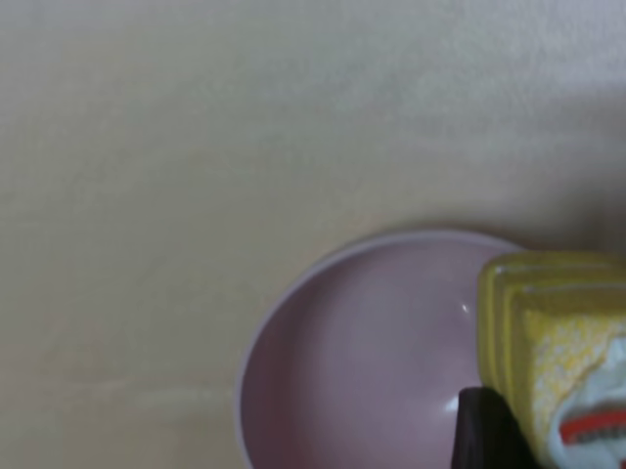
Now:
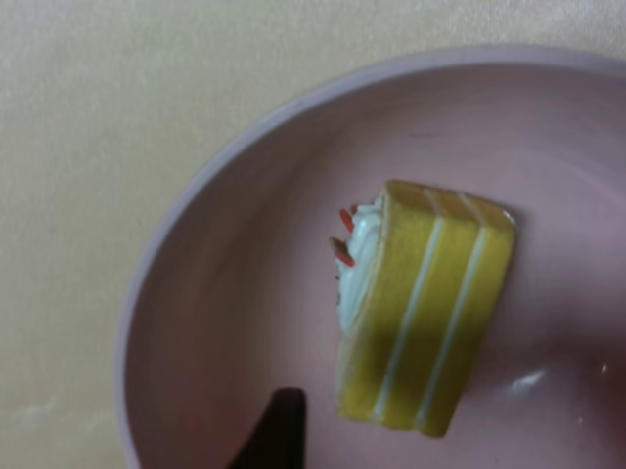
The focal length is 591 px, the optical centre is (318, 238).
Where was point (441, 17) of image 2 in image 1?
[445, 183]
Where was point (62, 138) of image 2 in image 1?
[190, 207]
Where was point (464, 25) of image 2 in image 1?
[457, 190]
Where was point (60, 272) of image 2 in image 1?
[163, 292]
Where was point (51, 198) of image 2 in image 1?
[171, 244]
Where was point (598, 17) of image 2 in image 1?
[533, 201]
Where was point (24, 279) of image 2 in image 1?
[136, 294]
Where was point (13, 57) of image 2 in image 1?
[172, 152]
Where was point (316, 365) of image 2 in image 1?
[329, 381]
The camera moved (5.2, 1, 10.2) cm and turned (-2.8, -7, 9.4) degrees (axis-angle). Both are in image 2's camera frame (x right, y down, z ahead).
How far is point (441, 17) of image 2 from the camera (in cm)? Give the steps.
In image 1: (445, 183)
Lens distortion: small
Corrected for the turn = (445, 183) rotated by (2.8, 7, -9.4) degrees = (510, 124)
Shift in y = 124 − 17 = 107 px
Pixels from centre = 124 − 238 = -114 px
Depth = (focal length × move down − pixels from centre × move ahead) ÷ shift = (591 × 1 − (-114) × 10.2) ÷ 107 = (591 − (-1162.8)) ÷ 107 = 1753.8 ÷ 107 = 16.4 cm
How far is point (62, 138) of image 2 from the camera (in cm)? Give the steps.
In image 1: (190, 207)
Lens distortion: small
Corrected for the turn = (190, 207) rotated by (2.8, 7, -9.4) degrees = (258, 194)
Shift in x = 258 − 62 = 196 px
Pixels from centre = 258 − 318 = -60 px
Depth = (focal length × move right − pixels from centre × move ahead) ÷ shift = (591 × 5.2 − (-60) × 10.2) ÷ 196 = (3073.2 − (-612)) ÷ 196 = 3685.2 ÷ 196 = 18.8 cm
